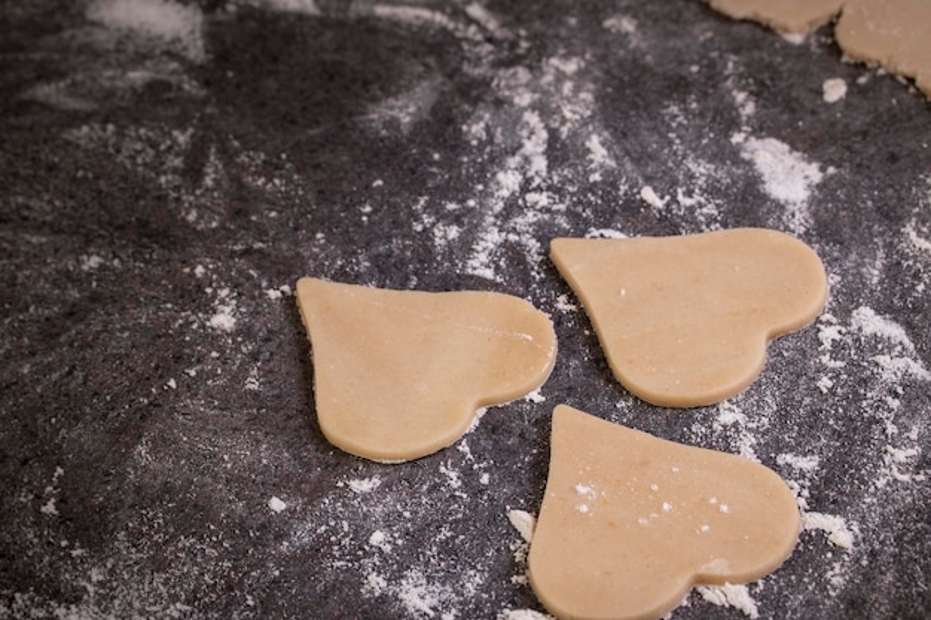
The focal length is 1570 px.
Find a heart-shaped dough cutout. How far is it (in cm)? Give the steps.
Position in the image: (693, 307)
Edges: (586, 310), (824, 301)
Size in the image = sqrt((824 - 586)^2 + (310 - 301)^2) = 238 px
Physical size: about 6.6 cm
Depth = focal length * physical size / size in the image = 1570 * 6.6 / 238 = 43.5 cm
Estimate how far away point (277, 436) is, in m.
0.43
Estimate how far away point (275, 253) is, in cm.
47.0
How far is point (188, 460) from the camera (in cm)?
42.5
